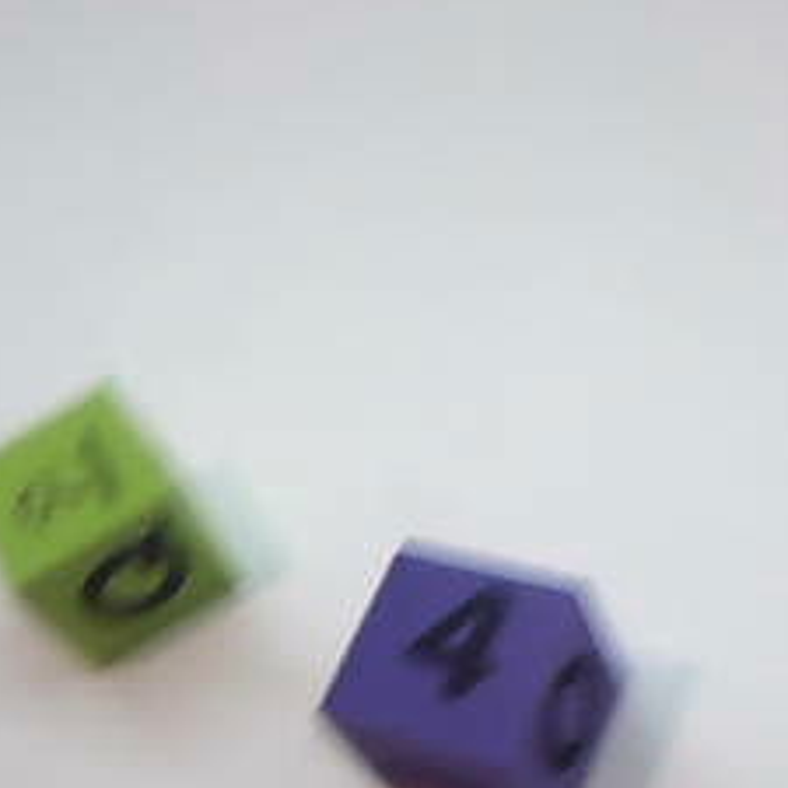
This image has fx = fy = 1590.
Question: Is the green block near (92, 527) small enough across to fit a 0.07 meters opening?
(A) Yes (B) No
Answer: A

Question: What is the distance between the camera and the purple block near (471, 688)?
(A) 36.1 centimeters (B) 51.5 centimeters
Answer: A

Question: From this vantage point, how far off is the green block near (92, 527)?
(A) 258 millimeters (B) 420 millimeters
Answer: B

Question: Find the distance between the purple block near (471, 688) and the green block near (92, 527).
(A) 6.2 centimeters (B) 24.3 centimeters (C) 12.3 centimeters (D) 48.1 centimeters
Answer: C

